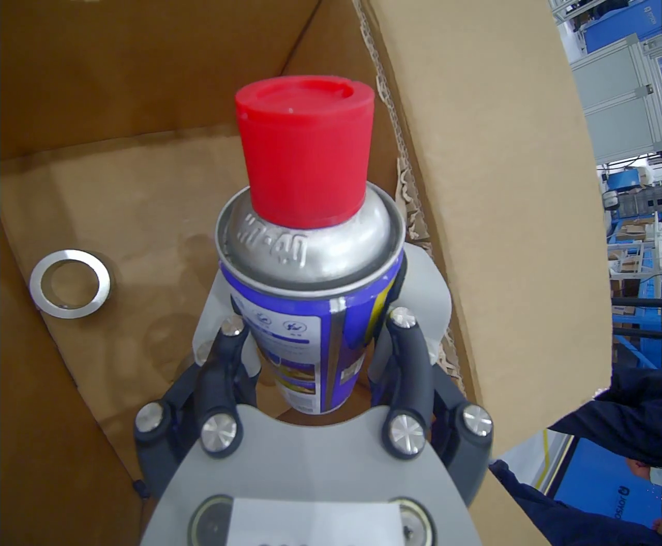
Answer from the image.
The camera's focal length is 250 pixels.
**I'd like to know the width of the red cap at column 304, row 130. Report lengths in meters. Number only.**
0.032

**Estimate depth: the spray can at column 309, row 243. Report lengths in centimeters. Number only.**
6.8

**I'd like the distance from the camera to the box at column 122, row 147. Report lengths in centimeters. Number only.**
18.6

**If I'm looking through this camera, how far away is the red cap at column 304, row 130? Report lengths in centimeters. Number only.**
5.2

